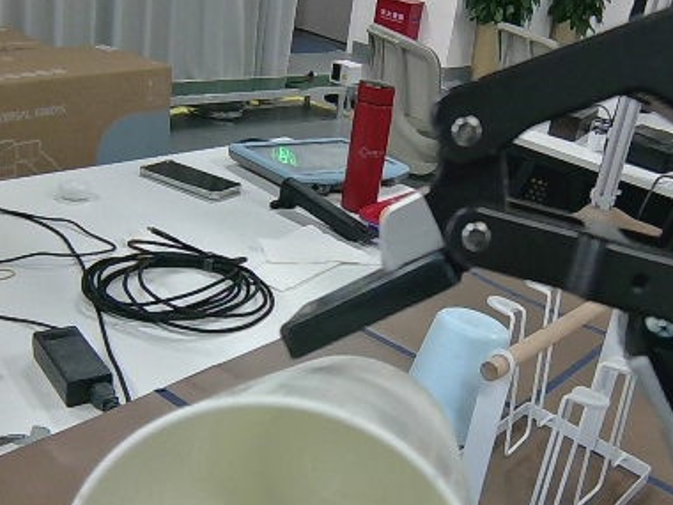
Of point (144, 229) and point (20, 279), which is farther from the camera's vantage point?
point (144, 229)

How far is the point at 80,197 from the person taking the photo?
1.320m

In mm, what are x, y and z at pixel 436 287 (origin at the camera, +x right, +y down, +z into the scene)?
(19, 7, 155)

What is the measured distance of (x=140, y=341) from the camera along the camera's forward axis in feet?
3.153

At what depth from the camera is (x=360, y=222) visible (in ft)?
4.311

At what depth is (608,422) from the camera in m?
0.758

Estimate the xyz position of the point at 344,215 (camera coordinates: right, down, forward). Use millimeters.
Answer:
(14, -60, 1327)

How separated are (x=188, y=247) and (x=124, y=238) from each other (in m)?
0.100

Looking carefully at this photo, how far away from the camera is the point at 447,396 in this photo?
1.876 feet

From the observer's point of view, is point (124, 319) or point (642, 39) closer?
point (642, 39)

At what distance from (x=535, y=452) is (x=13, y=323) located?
595 millimetres

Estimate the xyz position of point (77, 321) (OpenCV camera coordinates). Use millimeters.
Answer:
(-296, 80, 979)

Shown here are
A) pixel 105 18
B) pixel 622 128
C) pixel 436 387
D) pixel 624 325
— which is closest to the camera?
pixel 624 325

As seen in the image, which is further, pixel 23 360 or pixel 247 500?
pixel 23 360

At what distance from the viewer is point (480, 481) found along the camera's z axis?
54.6 centimetres

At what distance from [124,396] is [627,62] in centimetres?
78.2

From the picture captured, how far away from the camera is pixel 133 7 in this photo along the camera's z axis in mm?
4031

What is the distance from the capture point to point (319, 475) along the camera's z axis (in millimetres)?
210

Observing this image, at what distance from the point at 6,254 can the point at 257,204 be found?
16.31 inches

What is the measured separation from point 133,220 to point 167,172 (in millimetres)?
207

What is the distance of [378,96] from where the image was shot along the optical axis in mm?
1357

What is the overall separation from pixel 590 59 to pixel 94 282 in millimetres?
974

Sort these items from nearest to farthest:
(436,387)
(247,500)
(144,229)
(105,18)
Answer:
(247,500)
(436,387)
(144,229)
(105,18)
